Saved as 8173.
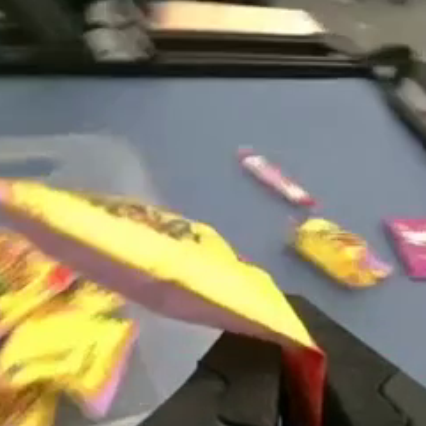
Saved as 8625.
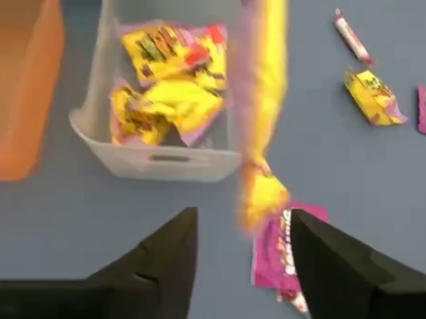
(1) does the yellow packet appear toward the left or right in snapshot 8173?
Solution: right
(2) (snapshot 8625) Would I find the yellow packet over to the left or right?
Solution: right
